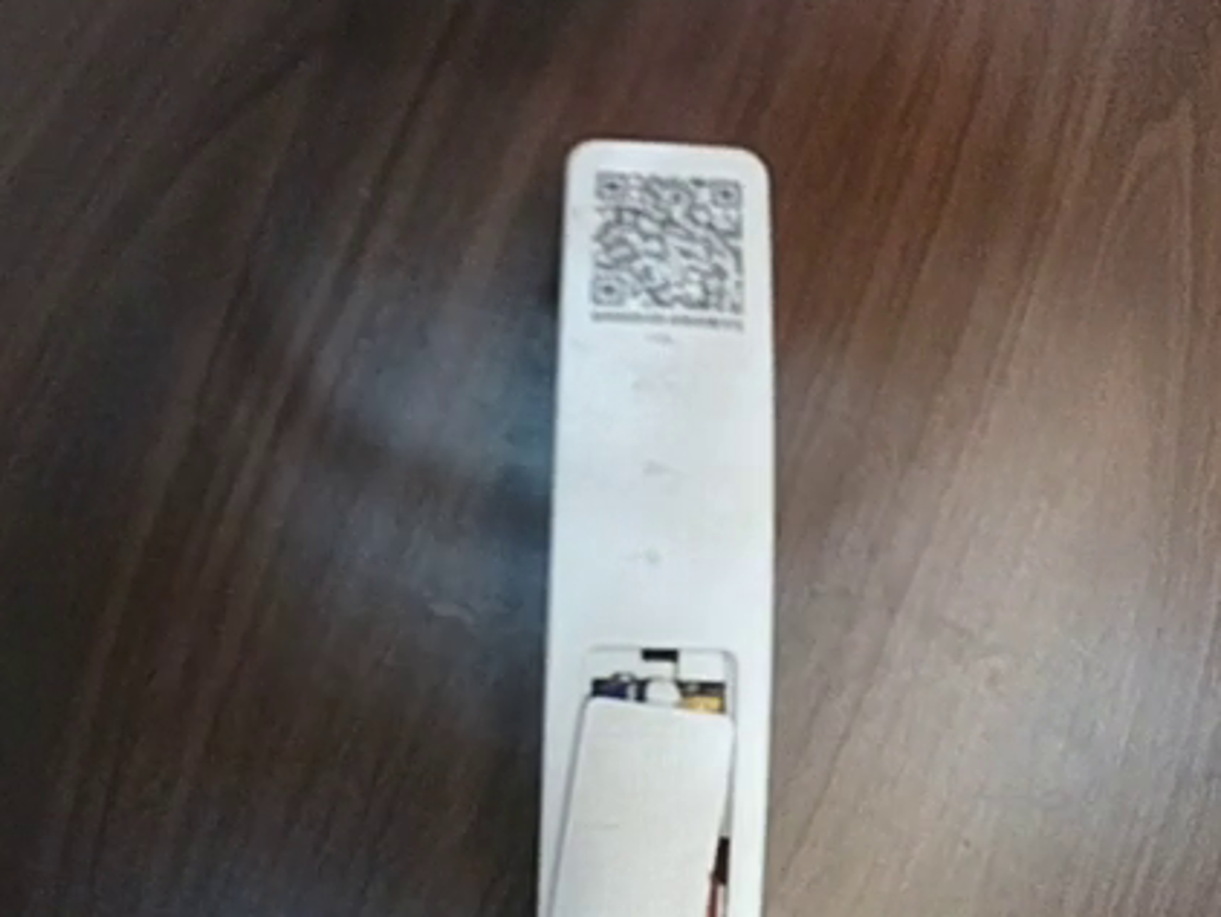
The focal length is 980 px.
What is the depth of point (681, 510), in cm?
15.2
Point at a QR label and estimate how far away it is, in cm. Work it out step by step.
Position in the image: (669, 235)
Edge pixels: (595, 246), (743, 251)
Span in pixels = sqrt((743 - 595)**2 + (251 - 246)**2) = 148 px
True span ~ 2.5 cm
Depth = focal length * true span / span in pixels = 980 * 2.5 / 148 = 16.6 cm
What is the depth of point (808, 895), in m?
0.164
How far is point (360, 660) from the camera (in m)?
0.169
